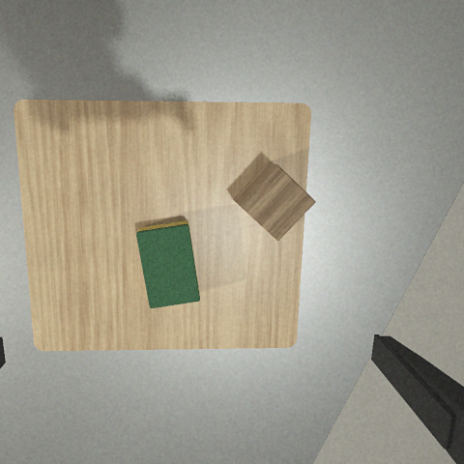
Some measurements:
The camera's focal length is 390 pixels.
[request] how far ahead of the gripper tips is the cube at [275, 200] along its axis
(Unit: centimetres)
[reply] ~27.1 centimetres.
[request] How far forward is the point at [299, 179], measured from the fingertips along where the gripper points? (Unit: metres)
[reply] ~0.326 metres.
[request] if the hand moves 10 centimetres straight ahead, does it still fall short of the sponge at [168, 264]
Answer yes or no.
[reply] Yes.
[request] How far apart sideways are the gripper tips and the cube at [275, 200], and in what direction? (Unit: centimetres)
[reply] Right: 8.3 centimetres.
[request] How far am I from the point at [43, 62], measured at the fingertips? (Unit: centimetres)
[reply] ~38.2 centimetres.
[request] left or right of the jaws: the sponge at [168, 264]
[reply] Left.
